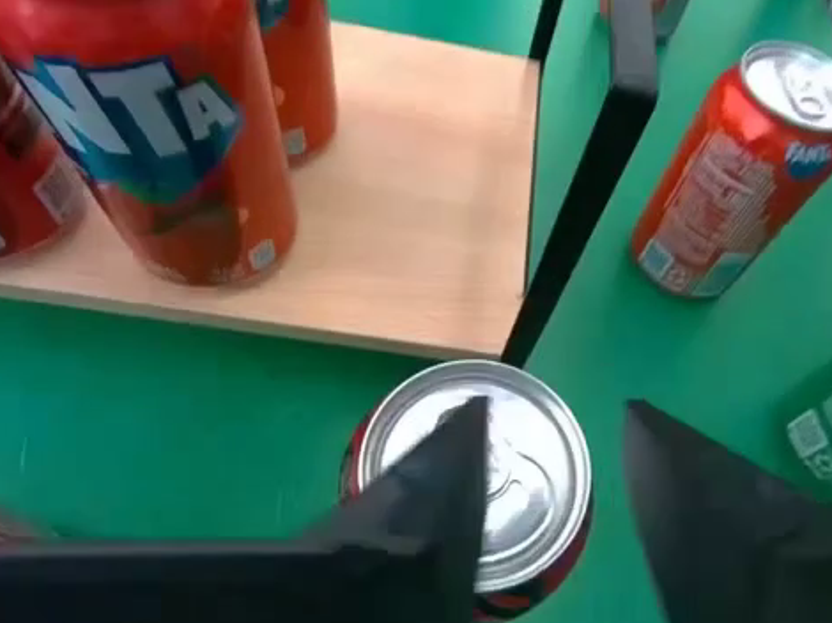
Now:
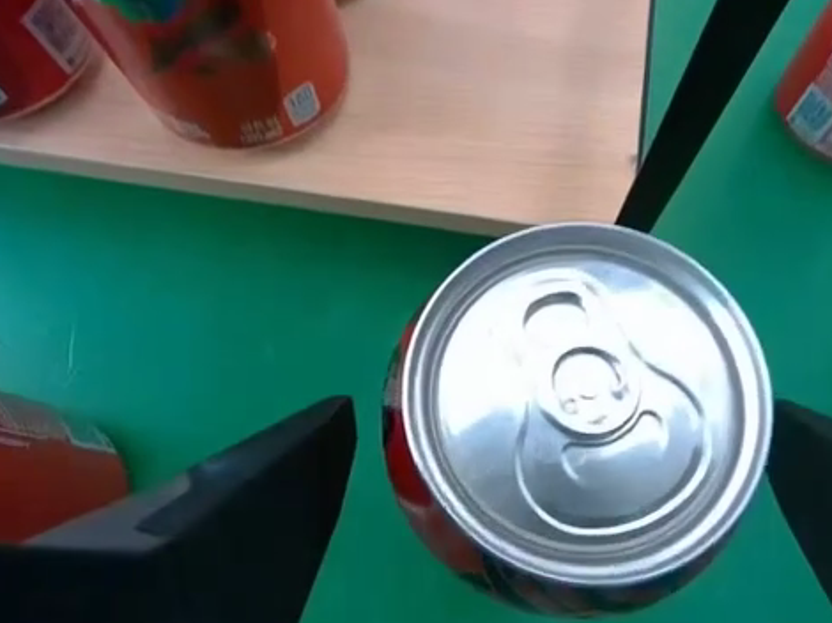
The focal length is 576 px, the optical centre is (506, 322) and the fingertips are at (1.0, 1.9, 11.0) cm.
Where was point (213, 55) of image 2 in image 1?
[199, 226]
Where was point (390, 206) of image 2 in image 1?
[327, 331]
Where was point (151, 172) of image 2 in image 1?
[128, 304]
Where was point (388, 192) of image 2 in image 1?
[326, 320]
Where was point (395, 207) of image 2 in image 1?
[332, 333]
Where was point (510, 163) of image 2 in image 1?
[423, 298]
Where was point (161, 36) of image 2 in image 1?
[164, 213]
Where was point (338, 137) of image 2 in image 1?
[287, 275]
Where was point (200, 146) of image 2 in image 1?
[173, 283]
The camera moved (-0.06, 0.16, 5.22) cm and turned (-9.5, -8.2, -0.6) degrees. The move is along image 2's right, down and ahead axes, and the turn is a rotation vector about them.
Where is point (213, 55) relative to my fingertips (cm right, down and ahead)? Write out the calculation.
Match in image 1: (199, 226)
Lens distortion: small
Corrected for the turn = (199, 226) rotated by (9.5, 8.2, 0.6) degrees = (289, 131)
Disparity in x = 289 − 213 = 76 px
Pixels from centre = 289 − 506 = -217 px
Depth = (focal length × move right − pixels from centre × move ahead) ÷ disparity = (576 × (-0.06) − (-217) × 5.22) ÷ 76 = (-34.56 − (-1132.74)) ÷ 76 = 1098.18 ÷ 76 = 14.4 cm
Right of the camera = (x − centre x) × depth ÷ focal length = (213 − 506) × 14.4 ÷ 576 = -7.3 cm
Down from the camera = (y − centre y) × depth ÷ focal length = (55 − 322) × 14.4 ÷ 576 = -6.7 cm
Offset = (right, down, depth) − fingertips = (-7.3, -6.7, 14.4) − (1.0, 1.9, 11.0) = (-8.3, -8.6, 3.4) cm
If I closed now, would that point be between the fingertips? no
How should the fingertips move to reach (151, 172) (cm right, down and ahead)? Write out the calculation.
Match in image 1: (128, 304)
Lens distortion: small
Corrected for the turn = (128, 304) rotated by (9.5, 8.2, 0.6) degrees = (232, 209)
Disparity in x = 232 − 151 = 81 px
Pixels from centre = 232 − 506 = -274 px
Depth = (focal length × move right − pixels from centre × move ahead) ÷ disparity = (576 × (-0.06) − (-274) × 5.22) ÷ 81 = (-34.56 − (-1430.28)) ÷ 81 = 1395.72 ÷ 81 = 17.2 cm
Right of the camera ≈ -10.7 cm
Down from the camera ≈ -4.6 cm
Offset = (right, down, depth) − fingertips = (-10.7, -4.6, 17.2) − (1.0, 1.9, 11.0) = (-11.7, -6.5, 6.2) cm
If I closed now, would that point be between the fingertips? no
